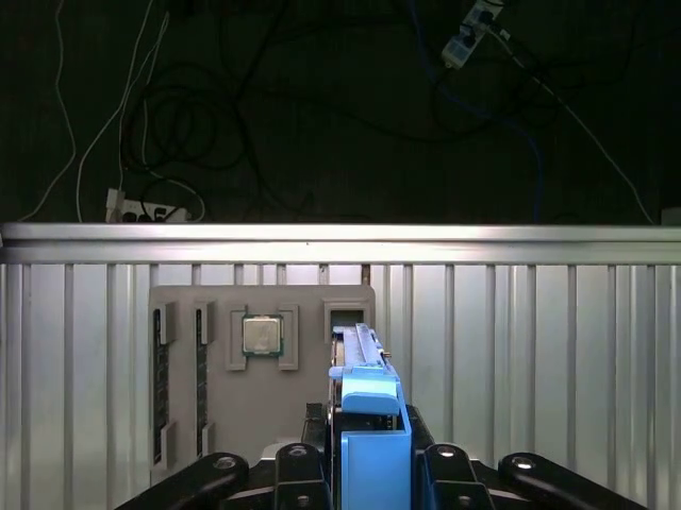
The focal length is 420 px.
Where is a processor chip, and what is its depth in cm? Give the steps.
Location: (261, 328)
Edges: (262, 316), (262, 355)
Apparent size = 355 - 316 = 39 px
True size ~ 3.5 cm
Depth = focal length * true size / apparent size = 420 * 3.5 / 39 = 37.7 cm
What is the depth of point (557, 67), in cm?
125.0
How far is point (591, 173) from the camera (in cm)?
126.1
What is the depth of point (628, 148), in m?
1.262
